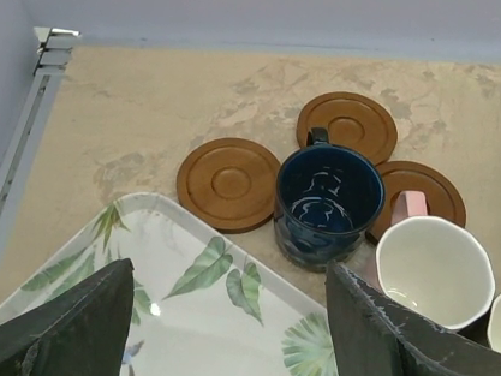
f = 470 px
How much jaw opening does the navy cup seen at (330, 190) require (cm)? 8.5 cm.
In this picture, how far from the camera is the navy cup seen at (330, 190) (cm)? 43.1 cm.
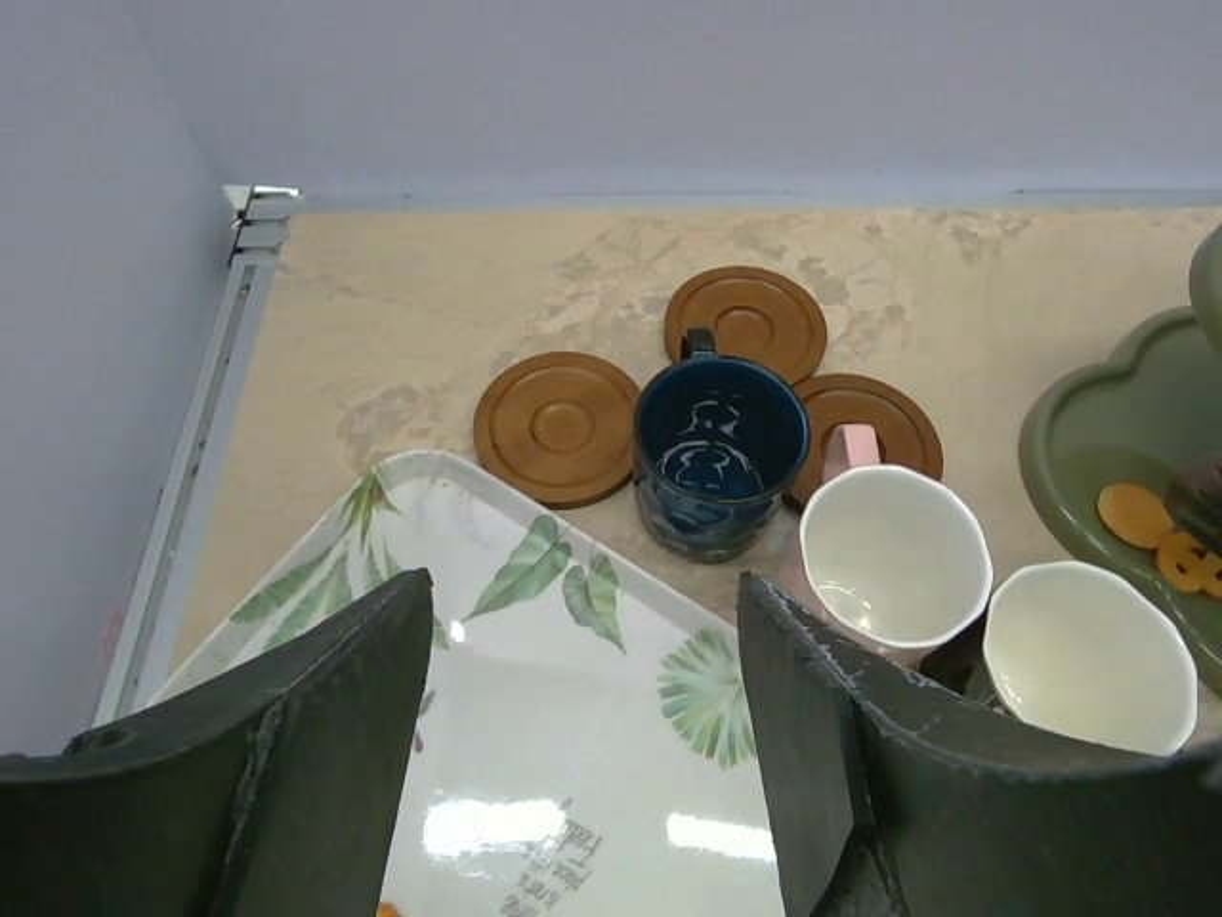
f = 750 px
In this picture, how far from the camera is the leaf-patterned white tray seen at (583, 774) (cm)? 36.7 cm.
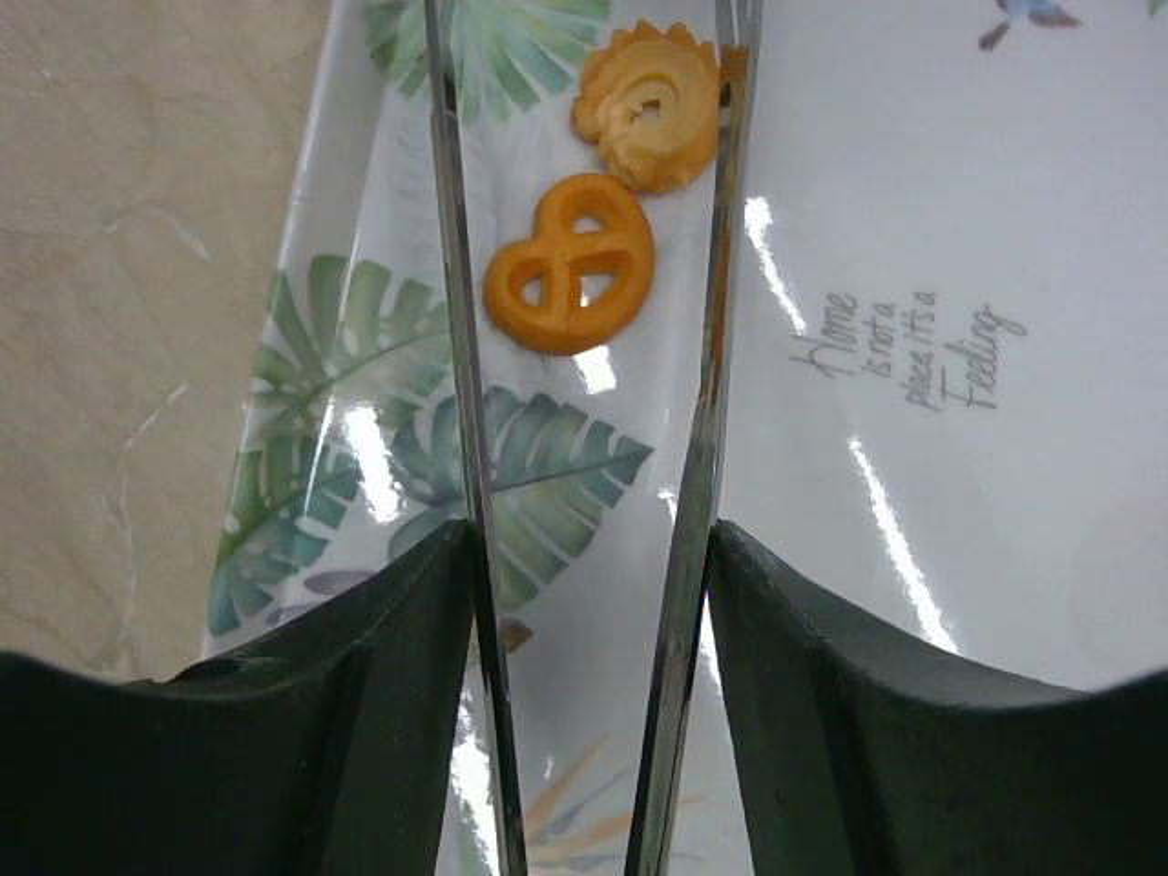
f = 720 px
In this picture, how far from the camera is the orange pretzel-shaped biscuit seen at (561, 327) (cm)? 17.7 cm.
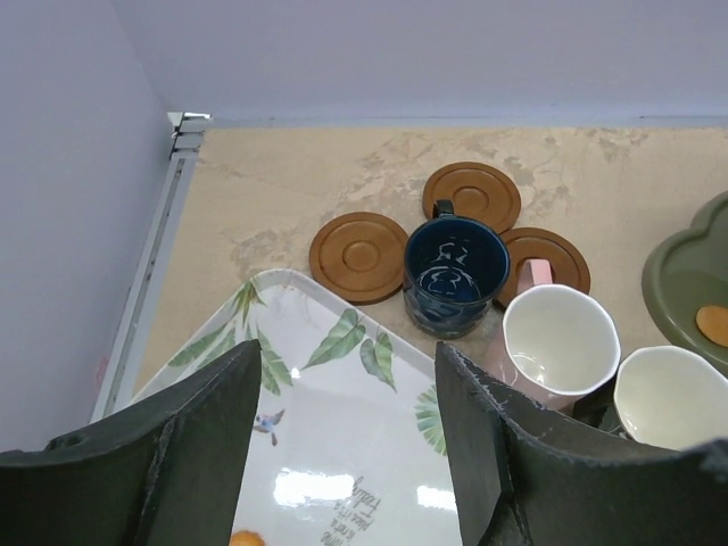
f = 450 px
In this picture, how far from the camera is the leaf-patterned white tray seen at (347, 466) (cm)? 37.0 cm.
